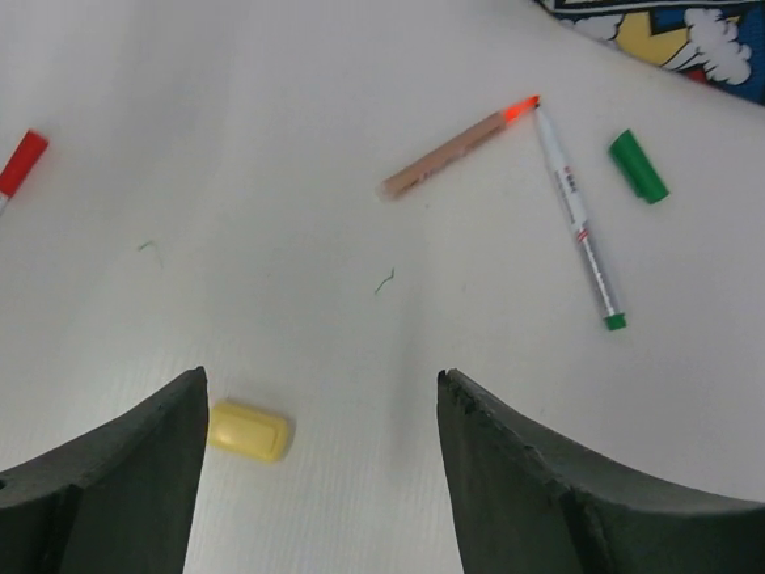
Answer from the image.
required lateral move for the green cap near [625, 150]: right
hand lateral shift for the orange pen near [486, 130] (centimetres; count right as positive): +8.9
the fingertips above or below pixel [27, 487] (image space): above
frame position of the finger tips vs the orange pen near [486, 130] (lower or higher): lower
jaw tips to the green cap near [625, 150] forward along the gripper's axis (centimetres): 18.0
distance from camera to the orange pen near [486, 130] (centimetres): 31.1
